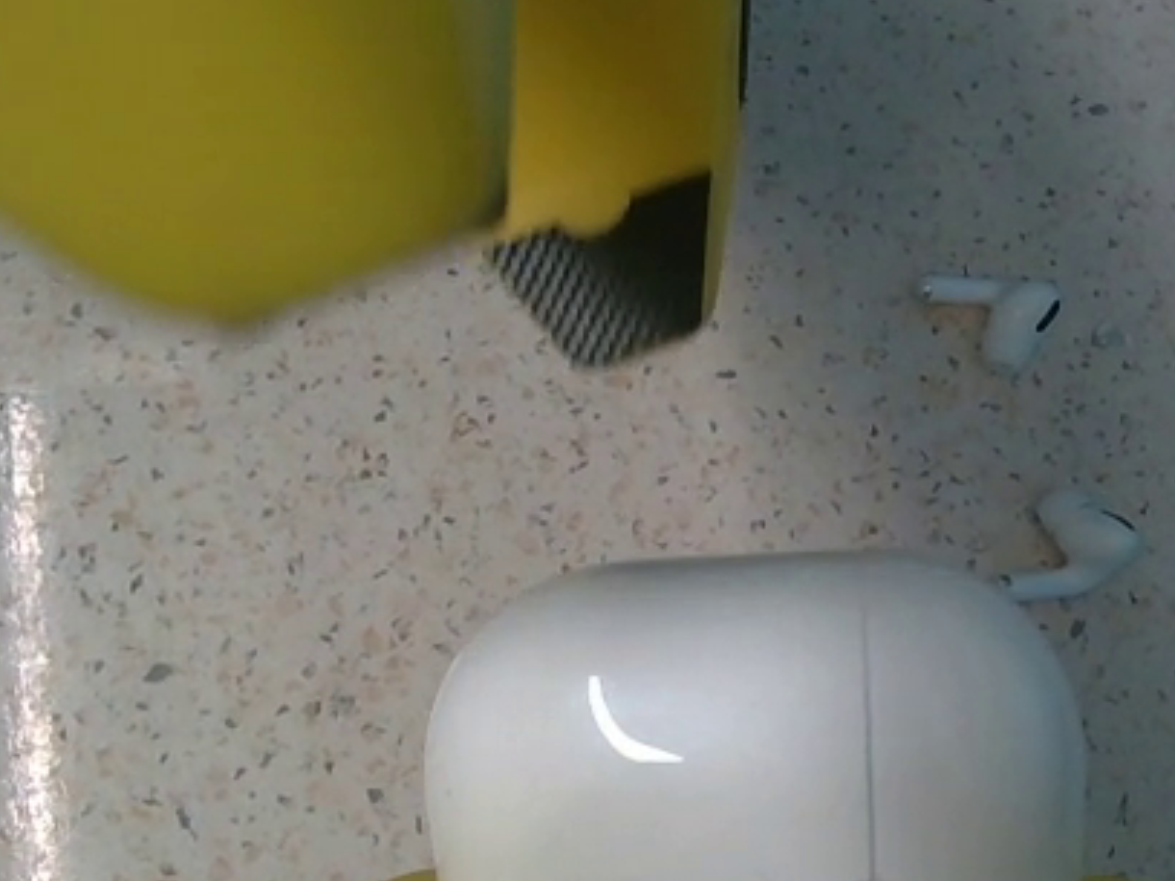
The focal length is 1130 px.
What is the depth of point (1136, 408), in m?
0.271
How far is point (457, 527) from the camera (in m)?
0.237
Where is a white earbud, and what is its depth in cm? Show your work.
Pixel: (1026, 304)
Edge pixels: (988, 361), (992, 280)
Apparent span = √((992 - 988)² + (361 - 280)²) = 81 px
Real span ≈ 2.0 cm
Distance = focal length · real span / apparent span = 1130 · 2.0 / 81 = 27.9 cm
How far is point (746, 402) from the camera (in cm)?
25.5
